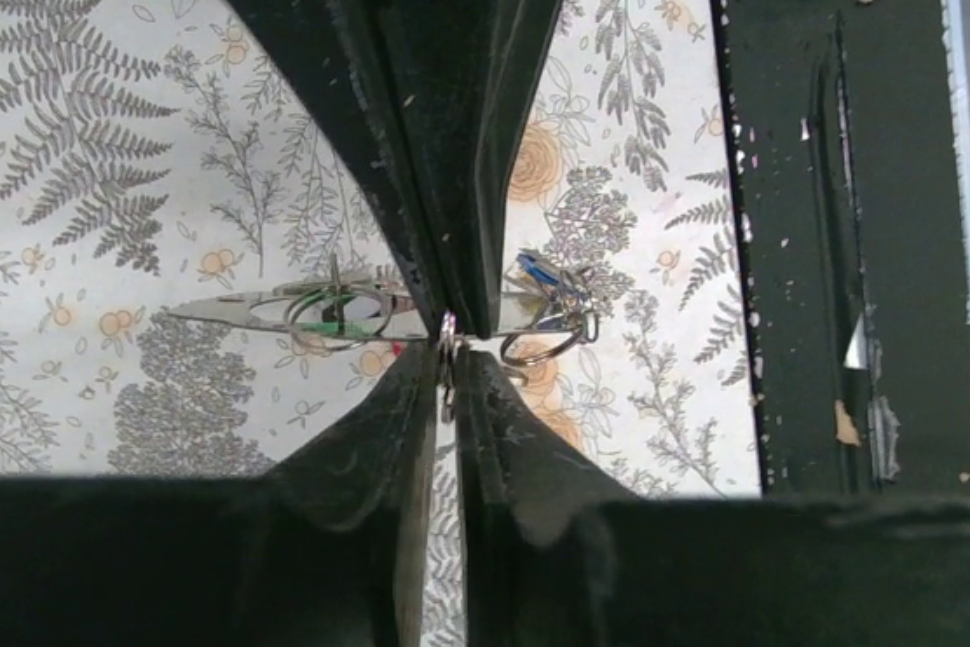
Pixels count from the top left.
**If a curtain were drawn across the photo starting from the right edge, would the green-tagged key @ (318, 313) be hidden before the centre is?**
No

**Rotate this picture by 180°. Which side is the green-tagged key @ (318, 313) on relative to the blue-tagged key @ (536, 276), right or left?**
Right

